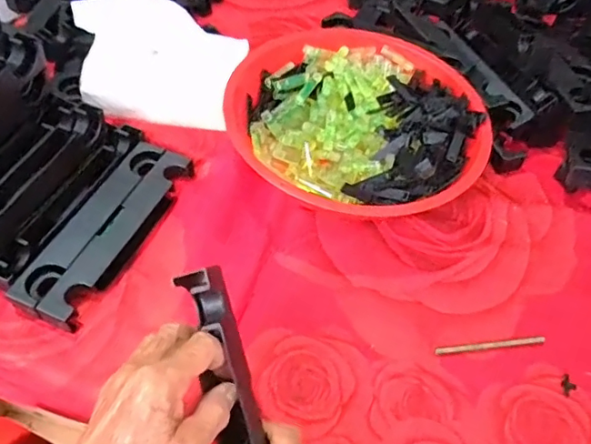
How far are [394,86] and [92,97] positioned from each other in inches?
12.22

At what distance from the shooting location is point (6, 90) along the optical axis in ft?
1.54

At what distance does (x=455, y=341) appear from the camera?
46.4cm

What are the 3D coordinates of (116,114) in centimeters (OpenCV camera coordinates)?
(-18.9, -11.4, 57.0)

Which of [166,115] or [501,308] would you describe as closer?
[501,308]

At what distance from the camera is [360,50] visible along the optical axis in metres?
0.58

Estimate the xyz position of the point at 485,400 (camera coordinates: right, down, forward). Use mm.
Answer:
(155, 145, 439)

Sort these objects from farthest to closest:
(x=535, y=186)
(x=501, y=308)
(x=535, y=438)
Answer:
(x=535, y=186), (x=501, y=308), (x=535, y=438)

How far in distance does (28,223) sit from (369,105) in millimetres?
339

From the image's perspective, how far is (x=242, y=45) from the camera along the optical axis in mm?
594

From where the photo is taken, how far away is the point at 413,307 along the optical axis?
474 mm

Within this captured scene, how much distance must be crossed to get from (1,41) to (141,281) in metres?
0.25

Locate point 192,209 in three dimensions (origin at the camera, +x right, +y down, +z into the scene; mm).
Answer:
(-99, -12, 519)

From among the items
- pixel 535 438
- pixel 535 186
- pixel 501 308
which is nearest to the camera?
pixel 535 438

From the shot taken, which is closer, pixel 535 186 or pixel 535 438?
pixel 535 438

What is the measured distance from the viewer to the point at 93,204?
0.49 metres

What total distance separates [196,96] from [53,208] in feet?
0.60

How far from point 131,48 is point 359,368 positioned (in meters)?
0.37

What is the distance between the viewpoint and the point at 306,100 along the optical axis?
562 millimetres

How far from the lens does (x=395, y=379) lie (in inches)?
17.11

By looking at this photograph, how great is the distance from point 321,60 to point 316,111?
63mm

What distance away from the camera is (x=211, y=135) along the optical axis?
56.6 cm
